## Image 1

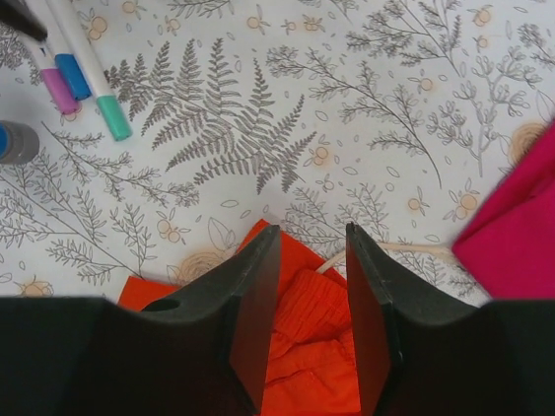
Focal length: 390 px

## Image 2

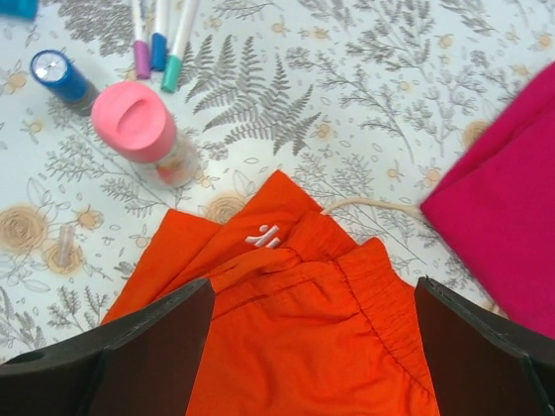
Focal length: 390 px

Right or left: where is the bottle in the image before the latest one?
left
